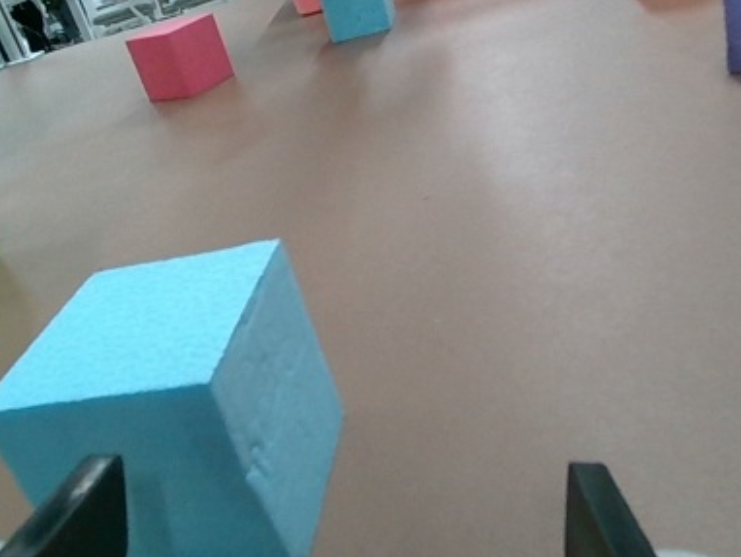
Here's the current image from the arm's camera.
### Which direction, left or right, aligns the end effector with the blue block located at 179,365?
From what I can see, left.

